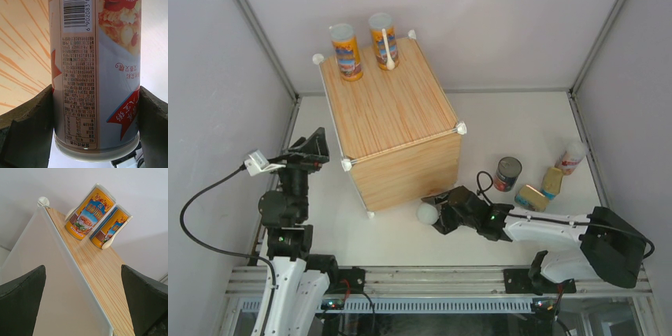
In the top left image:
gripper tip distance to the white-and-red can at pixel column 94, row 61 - 2.3 in
